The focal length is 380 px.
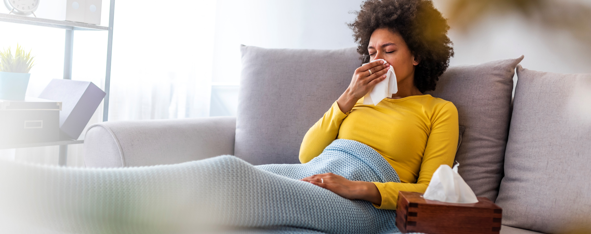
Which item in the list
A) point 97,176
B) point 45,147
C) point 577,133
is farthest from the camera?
point 45,147

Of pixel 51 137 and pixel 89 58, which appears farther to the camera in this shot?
pixel 89 58

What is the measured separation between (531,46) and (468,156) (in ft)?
3.68

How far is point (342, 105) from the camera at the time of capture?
4.38 feet

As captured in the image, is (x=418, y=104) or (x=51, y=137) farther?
(x=51, y=137)

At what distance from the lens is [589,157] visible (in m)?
1.01

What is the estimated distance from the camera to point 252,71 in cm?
167

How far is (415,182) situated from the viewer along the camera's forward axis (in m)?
1.24

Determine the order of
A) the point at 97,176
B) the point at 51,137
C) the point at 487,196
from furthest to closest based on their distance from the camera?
the point at 51,137, the point at 487,196, the point at 97,176

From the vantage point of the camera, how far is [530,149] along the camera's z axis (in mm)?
1128

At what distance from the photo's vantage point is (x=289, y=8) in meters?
2.32

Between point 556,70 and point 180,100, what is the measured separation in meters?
2.25

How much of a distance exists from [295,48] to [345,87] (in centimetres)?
35

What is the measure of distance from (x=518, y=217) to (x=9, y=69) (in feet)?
6.37

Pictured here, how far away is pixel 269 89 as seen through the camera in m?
1.63

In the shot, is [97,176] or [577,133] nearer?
[97,176]

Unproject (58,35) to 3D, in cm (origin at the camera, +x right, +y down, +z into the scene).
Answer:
(-129, -44, 210)

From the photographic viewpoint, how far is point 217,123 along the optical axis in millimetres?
1685

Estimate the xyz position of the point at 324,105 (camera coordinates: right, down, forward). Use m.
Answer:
(0.12, -0.05, 1.58)

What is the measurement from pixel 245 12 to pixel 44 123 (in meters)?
1.37

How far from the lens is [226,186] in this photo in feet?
2.66

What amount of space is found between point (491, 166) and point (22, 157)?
2195mm

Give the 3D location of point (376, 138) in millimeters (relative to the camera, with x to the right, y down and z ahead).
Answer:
(265, 72, 1260)
